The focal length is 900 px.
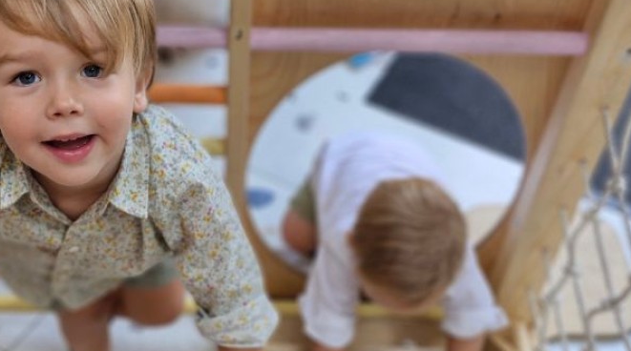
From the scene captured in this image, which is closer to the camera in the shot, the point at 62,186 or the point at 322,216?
the point at 62,186

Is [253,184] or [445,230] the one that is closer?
[445,230]

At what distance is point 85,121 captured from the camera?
642 millimetres

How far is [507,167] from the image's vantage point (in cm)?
168

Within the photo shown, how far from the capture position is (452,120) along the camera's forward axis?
1.76 metres

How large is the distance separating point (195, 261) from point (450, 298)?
1.65 ft

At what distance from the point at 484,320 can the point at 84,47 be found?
75cm

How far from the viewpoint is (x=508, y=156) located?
5.58 ft

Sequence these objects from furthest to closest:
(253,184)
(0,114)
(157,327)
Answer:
1. (253,184)
2. (157,327)
3. (0,114)

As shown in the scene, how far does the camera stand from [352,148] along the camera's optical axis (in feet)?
4.23

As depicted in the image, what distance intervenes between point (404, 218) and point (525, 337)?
1.30ft

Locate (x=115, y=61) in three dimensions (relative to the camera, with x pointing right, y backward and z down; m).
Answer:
(-0.14, -0.64, -0.08)

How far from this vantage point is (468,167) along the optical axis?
167cm

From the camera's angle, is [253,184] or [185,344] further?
[253,184]

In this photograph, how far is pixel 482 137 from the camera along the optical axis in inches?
68.3

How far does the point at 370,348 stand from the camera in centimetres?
132

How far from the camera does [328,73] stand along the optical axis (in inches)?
71.9

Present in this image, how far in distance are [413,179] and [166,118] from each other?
1.47 ft

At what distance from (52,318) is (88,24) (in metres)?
0.85

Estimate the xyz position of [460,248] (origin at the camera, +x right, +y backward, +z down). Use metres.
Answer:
(0.17, -1.08, 0.09)

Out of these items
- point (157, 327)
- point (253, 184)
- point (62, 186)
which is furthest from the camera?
point (253, 184)

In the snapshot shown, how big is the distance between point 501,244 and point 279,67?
0.46 metres

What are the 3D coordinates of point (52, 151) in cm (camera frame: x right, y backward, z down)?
(-20, -65, -2)
